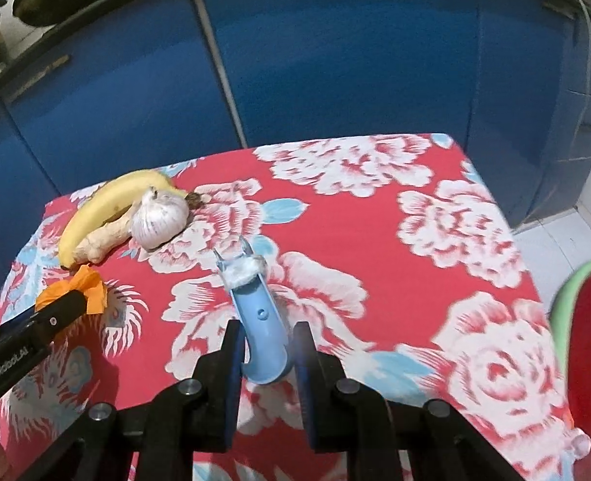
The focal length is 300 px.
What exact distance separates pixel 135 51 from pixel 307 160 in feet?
1.018

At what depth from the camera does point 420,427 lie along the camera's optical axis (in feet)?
0.208

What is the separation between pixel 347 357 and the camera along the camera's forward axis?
15.4 cm

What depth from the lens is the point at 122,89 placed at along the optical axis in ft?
1.172

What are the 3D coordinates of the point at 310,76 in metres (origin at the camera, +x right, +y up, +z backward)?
(0.027, 0.253, -0.414)

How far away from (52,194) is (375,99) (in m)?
0.630

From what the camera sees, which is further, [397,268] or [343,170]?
[343,170]

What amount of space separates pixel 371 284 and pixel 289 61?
0.364m

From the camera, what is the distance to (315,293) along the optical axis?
184 millimetres

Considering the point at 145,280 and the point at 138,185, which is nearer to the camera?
the point at 145,280

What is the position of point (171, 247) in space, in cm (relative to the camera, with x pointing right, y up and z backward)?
(-9.9, -0.5, -22.6)

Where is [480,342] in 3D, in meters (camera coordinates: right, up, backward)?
(0.110, -0.057, -0.143)

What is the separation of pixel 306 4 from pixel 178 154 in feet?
1.046

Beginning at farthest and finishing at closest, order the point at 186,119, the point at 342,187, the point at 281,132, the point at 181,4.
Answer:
1. the point at 281,132
2. the point at 186,119
3. the point at 181,4
4. the point at 342,187

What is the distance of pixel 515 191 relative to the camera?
2.243ft

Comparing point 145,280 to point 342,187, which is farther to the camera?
point 342,187

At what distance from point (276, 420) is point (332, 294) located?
83 millimetres

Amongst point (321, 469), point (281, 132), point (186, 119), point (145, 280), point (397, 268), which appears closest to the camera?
point (321, 469)

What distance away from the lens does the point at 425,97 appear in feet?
1.517

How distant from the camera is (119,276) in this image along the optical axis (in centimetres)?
22.0

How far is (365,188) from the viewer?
24.4 cm

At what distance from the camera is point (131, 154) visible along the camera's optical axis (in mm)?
440

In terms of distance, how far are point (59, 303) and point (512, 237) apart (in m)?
0.321
